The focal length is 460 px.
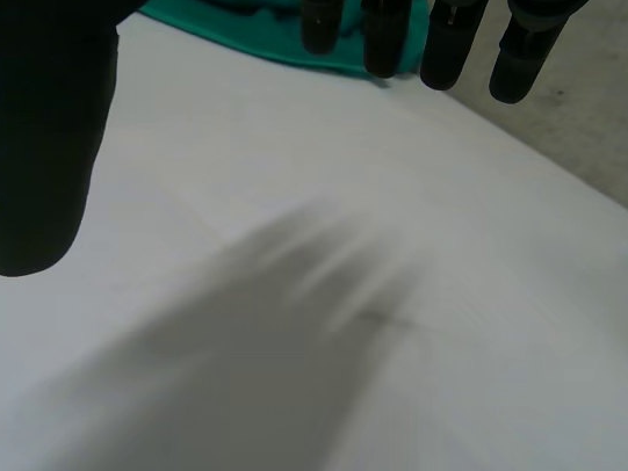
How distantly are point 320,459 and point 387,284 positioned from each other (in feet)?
0.388

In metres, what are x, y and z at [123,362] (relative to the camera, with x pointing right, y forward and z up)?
(-0.072, 0.171, -0.048)

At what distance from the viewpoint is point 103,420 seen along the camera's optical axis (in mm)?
153

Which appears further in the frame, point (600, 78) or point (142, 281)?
point (600, 78)

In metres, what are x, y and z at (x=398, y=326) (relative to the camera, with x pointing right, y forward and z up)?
(0.045, 0.245, -0.049)

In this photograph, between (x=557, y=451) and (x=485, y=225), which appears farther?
(x=485, y=225)

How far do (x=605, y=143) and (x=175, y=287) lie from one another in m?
0.609

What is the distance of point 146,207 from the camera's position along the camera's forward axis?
0.237m

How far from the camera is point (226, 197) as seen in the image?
27.0 centimetres

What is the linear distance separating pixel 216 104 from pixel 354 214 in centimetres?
14.1

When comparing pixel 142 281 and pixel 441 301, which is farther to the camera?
pixel 441 301

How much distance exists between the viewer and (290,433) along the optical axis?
0.577 feet

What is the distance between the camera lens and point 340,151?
0.375m

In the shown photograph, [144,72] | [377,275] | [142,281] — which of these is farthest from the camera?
[144,72]

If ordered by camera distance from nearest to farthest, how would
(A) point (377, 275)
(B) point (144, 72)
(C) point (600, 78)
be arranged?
(A) point (377, 275) → (B) point (144, 72) → (C) point (600, 78)

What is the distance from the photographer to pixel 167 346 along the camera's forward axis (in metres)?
0.183

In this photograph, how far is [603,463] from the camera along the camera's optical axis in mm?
230

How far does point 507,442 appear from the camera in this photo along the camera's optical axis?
215 mm

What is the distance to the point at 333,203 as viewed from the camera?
12.27 inches

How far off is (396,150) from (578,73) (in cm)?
33.5

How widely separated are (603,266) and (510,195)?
0.104 metres

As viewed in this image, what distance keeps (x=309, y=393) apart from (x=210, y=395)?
0.042m

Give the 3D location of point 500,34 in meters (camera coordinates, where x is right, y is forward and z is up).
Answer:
(0.252, 0.621, 0.272)
